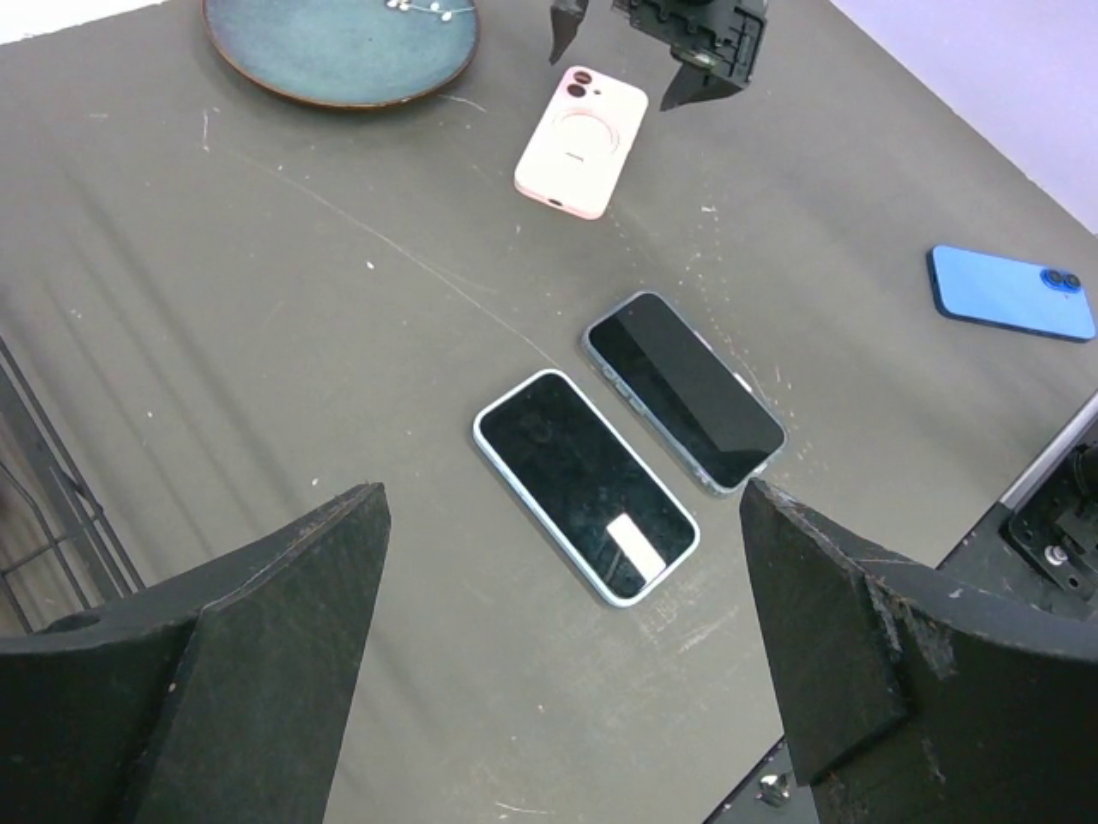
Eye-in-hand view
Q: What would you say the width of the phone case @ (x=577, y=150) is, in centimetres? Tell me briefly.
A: roughly 7.5 centimeters
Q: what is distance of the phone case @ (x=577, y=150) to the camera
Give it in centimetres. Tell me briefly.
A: 53.4 centimeters from the camera.
